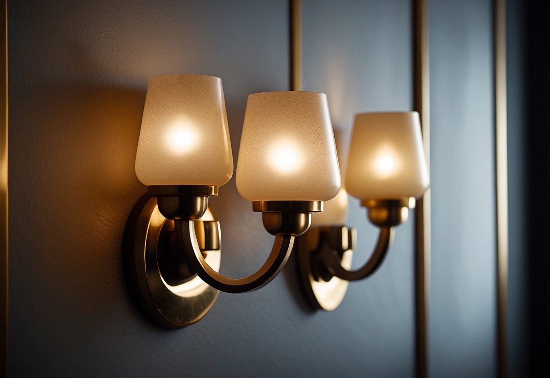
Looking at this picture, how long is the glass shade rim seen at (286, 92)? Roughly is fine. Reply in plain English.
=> Maybe 77 mm.
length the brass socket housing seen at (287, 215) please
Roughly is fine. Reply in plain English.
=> It's about 68 mm long.
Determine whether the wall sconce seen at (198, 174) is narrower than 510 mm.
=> yes
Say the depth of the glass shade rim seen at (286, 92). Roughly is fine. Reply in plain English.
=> Close to 886 mm.
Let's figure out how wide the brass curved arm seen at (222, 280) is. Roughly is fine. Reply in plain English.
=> I'd put it at 96 mm.
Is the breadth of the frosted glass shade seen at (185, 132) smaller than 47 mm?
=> no
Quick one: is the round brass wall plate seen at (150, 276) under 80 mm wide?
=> no
